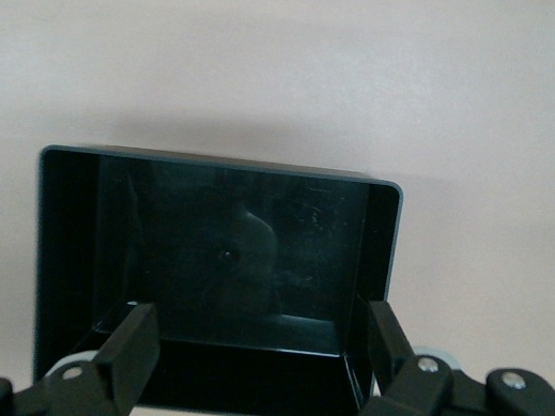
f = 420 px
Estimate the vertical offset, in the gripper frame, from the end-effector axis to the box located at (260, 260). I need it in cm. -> 8.6 cm down.
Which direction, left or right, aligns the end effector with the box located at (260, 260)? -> Left.
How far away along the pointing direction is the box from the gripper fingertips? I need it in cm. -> About 30.0 cm.
